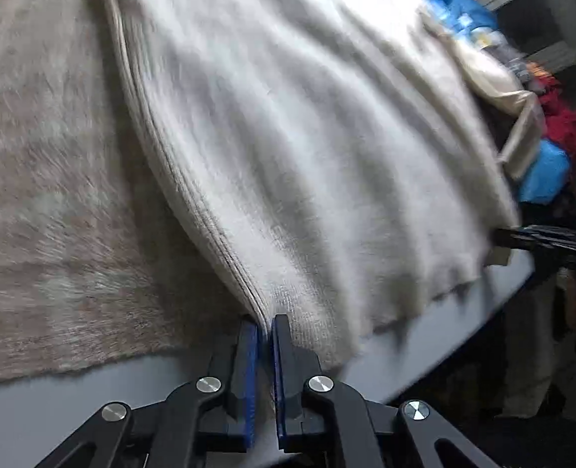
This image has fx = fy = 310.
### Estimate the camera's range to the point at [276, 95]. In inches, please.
6.7

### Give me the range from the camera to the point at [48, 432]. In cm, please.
8.3

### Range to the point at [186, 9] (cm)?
15.2

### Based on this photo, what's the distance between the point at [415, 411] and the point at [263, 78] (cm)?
17.9

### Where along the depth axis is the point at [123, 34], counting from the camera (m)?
0.125

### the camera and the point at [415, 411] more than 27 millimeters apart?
yes

